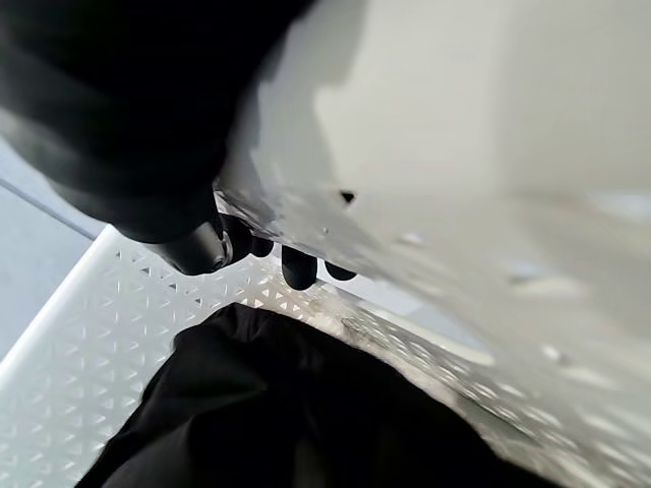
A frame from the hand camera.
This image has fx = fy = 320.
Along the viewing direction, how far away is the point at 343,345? 12.7 cm
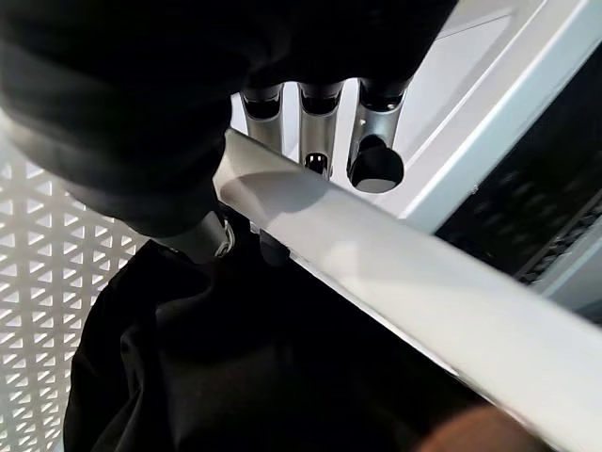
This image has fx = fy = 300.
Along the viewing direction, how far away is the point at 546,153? 17.3 cm
